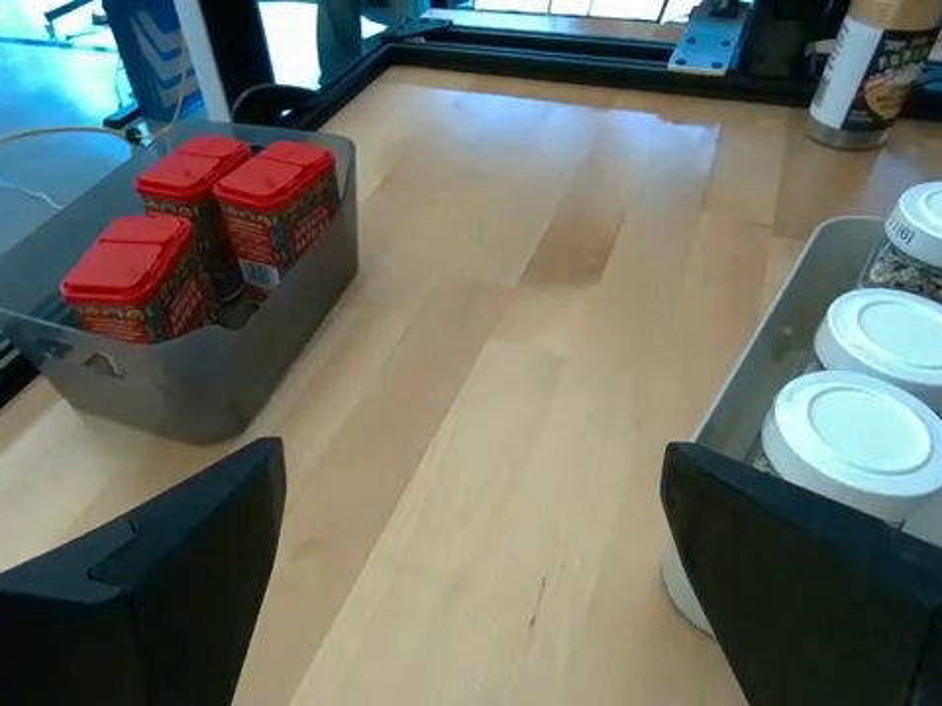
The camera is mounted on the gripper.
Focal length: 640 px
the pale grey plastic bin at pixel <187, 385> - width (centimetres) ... 20.7
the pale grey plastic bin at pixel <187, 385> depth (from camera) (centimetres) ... 29.9
